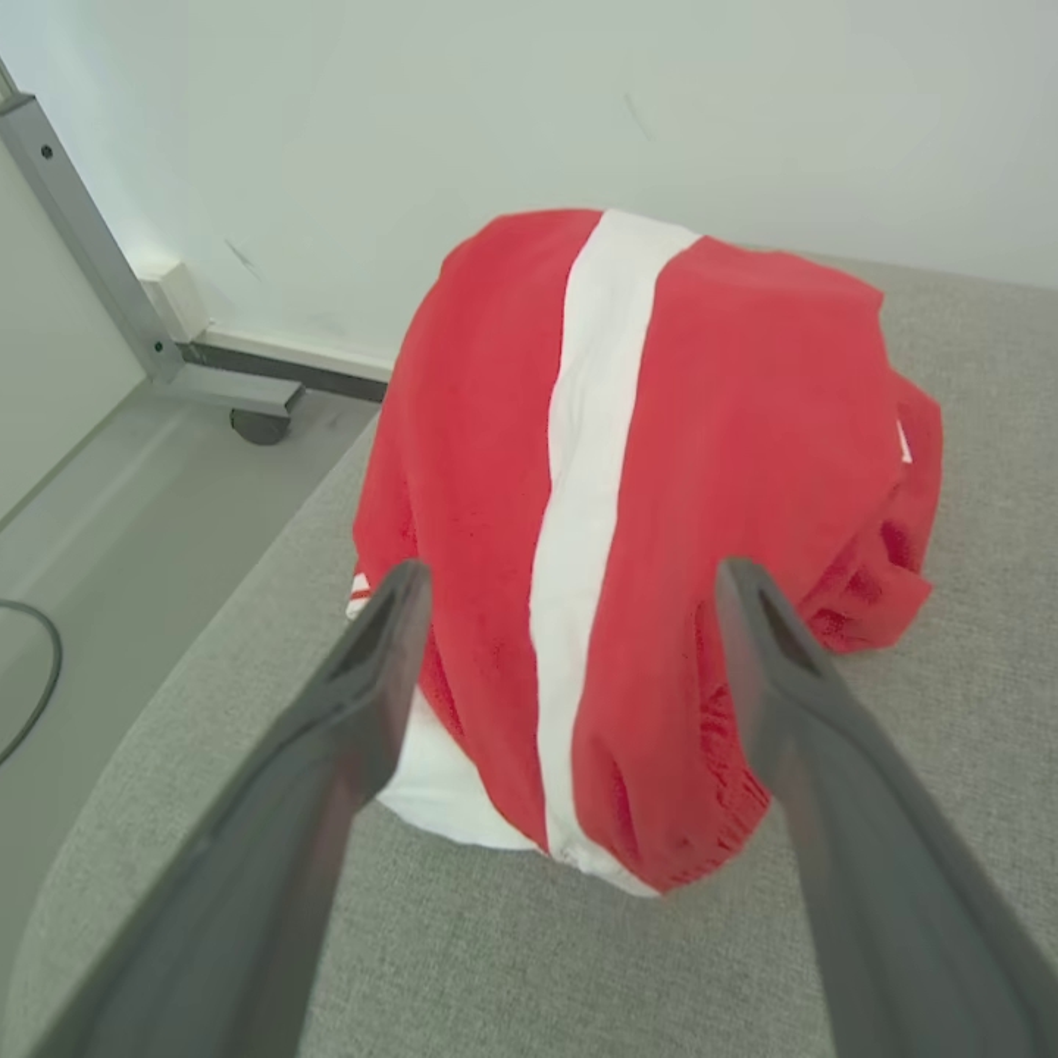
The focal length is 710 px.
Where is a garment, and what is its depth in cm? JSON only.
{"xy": [653, 413], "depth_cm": 18.6}
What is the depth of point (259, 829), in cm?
6.6
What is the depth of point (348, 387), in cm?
84.9
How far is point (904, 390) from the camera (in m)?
0.246
